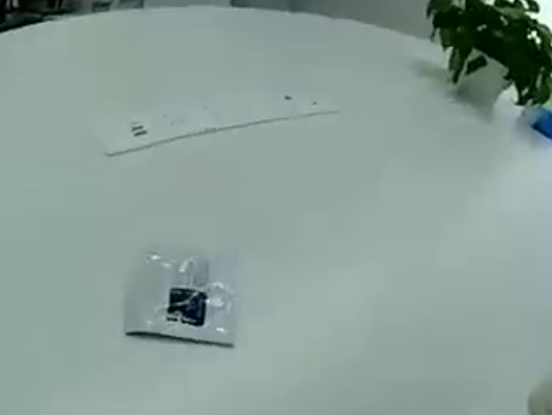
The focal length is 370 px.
Would the point at (161,204) be more than 4.5 inches from the camera in this shot? True or false?
True

how far away is the point at (369,21) from the point at (78,166)
Don't use digits.
One hundred seven inches

Please identify which of the point at (421,234) and the point at (518,45) is nearest the camera.
The point at (421,234)

Looking at this photo, what's the depth of the point at (369,21)? Don't use digits.
Ninety-six inches

Identify whichever of the point at (338,234) and the point at (494,185) lies farther from the camera.
The point at (494,185)

Depth reading at the point at (78,166)? Don't use digits.
Eleven inches

Estimate the true distance between the point at (494,185) and the point at (518,45). Don't use digits.
Eighteen inches

